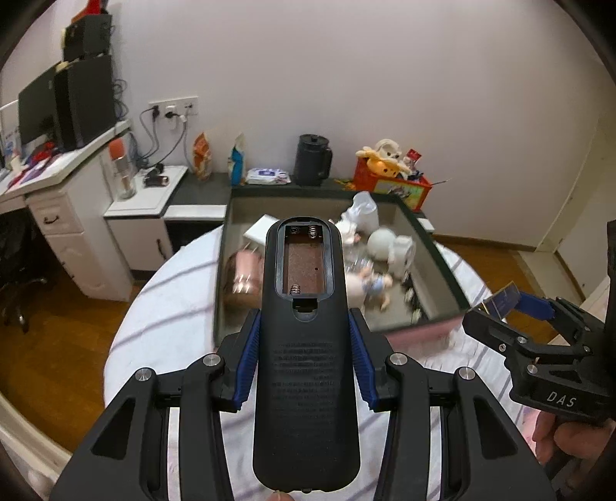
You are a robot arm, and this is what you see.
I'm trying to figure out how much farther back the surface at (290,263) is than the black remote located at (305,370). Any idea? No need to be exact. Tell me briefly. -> 36 mm.
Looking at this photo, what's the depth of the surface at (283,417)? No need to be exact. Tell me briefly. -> I'd estimate 76 mm.
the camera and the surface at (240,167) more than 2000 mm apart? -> no
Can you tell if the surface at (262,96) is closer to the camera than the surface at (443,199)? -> yes
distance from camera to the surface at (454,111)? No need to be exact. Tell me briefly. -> Roughly 897 mm.
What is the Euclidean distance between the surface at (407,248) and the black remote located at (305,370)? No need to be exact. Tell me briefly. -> 244 mm
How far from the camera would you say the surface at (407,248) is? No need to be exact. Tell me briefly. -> The surface at (407,248) sits about 286 mm away.
